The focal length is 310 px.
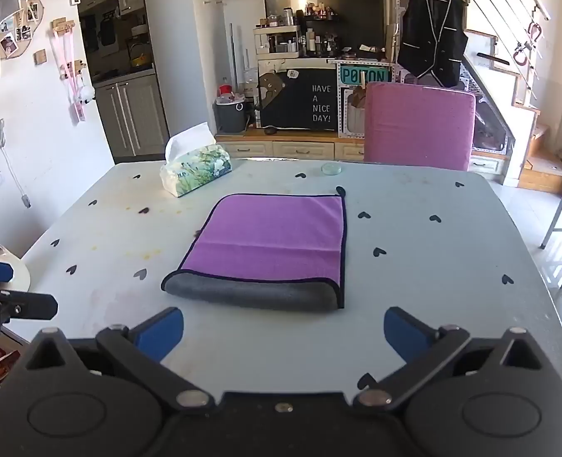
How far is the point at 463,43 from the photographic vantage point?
150.3 cm

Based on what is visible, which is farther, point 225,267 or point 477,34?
point 477,34

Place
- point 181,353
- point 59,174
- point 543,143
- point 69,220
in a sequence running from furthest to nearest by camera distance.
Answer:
point 543,143 > point 59,174 > point 69,220 > point 181,353

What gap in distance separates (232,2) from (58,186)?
2091 mm

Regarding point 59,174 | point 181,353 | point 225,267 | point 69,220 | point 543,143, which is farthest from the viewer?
point 543,143

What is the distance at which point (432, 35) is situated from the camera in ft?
5.036

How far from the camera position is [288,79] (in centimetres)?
212.2

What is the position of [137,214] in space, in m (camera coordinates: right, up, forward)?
(-0.355, 0.034, 0.710)

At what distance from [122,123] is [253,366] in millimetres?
2869

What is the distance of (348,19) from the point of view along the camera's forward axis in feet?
6.645

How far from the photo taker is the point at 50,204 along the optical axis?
1.069 meters

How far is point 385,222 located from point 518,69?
81.32 inches

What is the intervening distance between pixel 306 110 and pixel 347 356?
2.131 metres

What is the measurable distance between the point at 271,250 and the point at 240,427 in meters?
0.518

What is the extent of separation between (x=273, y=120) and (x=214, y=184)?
174.1 centimetres

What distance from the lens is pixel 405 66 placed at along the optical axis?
174.9cm

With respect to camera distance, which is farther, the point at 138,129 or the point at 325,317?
the point at 138,129

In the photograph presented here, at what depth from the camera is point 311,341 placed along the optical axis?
41.3cm

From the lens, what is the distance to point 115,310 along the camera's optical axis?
476 mm

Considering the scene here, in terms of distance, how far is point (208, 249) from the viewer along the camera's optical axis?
58.1cm

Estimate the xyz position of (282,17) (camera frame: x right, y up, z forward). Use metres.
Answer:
(0.006, 1.549, 1.894)

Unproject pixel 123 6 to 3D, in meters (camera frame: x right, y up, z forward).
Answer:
(-1.316, 1.843, 1.835)
